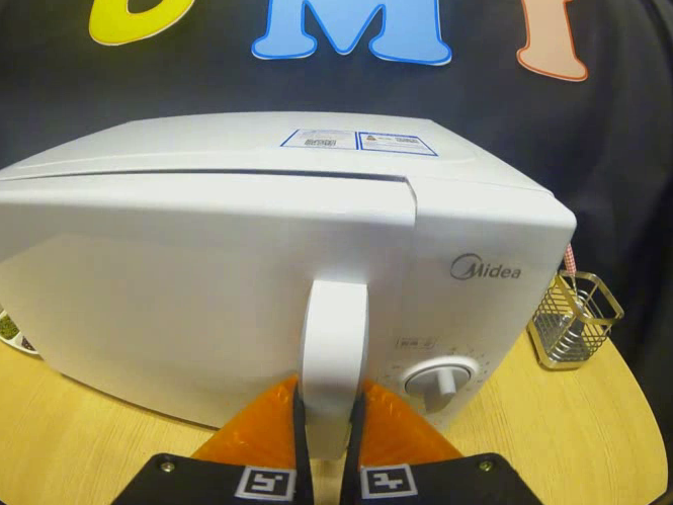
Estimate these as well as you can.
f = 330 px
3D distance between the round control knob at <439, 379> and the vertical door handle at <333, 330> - 8 centimetres
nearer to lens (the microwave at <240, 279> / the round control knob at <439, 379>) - the microwave
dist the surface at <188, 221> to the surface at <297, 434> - 9 centimetres
